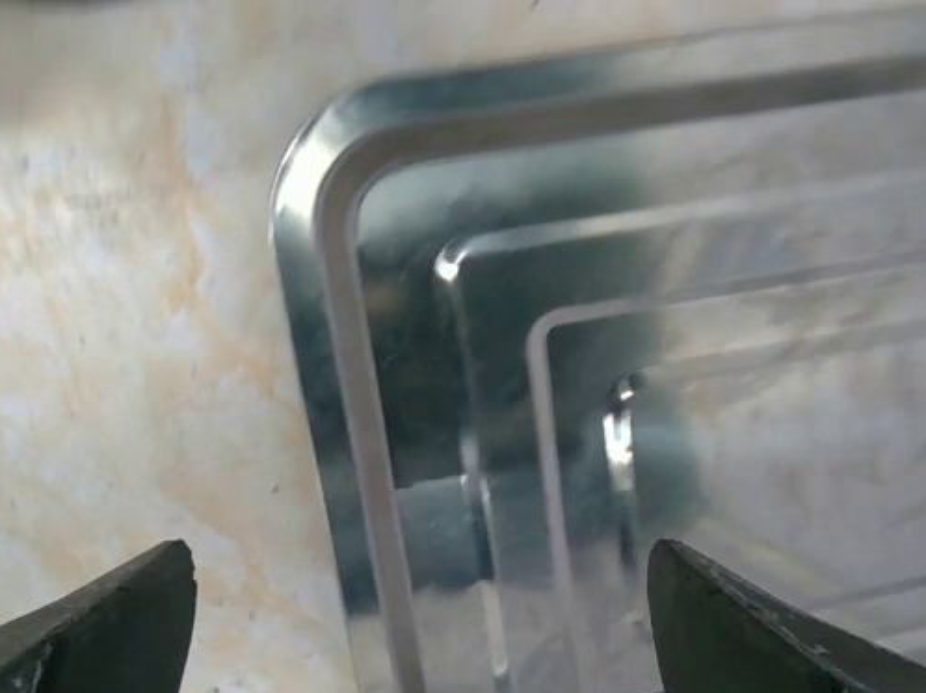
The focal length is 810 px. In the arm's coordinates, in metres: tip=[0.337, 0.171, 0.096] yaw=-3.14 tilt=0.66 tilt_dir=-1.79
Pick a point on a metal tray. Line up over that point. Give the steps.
Metal tray: pixel (757, 296)
Spot straight below the gripper: (376, 458)
Error right in the image: about 0.111 m
Error up in the image: about 0.046 m
Image right, in the arm's axes = (cos(yaw), sin(yaw)) = (cos(-3.14), sin(-3.14)) = (-1.000, -0.002)
Image up, in the arm's axes = (-sin(yaw), cos(yaw)) = (0.002, -1.000)
Move = error right * image right + error up * image up = 0.111 * (-1.000, -0.002) + 0.046 * (0.002, -1.000) = (-0.111, -0.046) m
New position = tip + move = (0.337, 0.171) + (-0.111, -0.046) = (0.226, 0.125) m
Distance to move = sqrt((-0.111)^2 + (-0.046)^2) = 0.120 m
Already lined up (within 0.02 m)? 0.120 >= 0.02, so no
